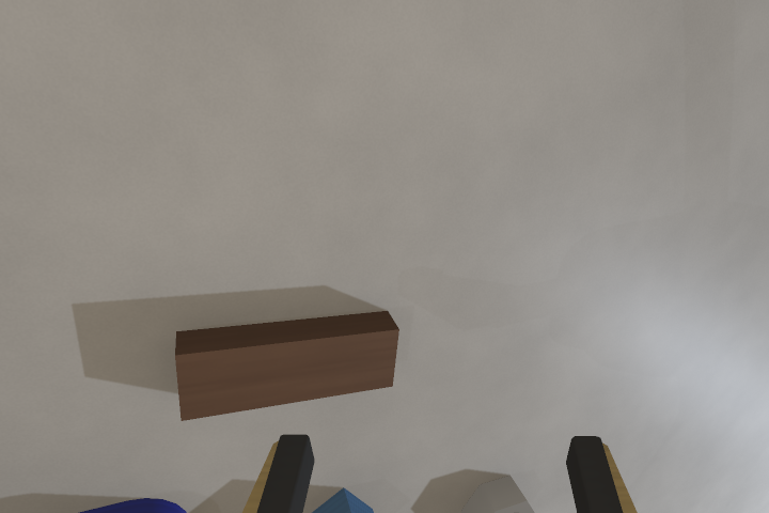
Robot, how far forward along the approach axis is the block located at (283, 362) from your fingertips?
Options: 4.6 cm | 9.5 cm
4.6 cm

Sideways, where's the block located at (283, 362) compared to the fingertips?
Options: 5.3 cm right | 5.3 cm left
5.3 cm left

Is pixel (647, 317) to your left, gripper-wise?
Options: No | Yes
No

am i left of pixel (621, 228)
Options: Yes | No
Yes

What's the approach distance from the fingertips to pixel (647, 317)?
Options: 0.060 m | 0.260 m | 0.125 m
0.125 m

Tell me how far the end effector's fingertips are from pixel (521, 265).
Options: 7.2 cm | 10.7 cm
10.7 cm

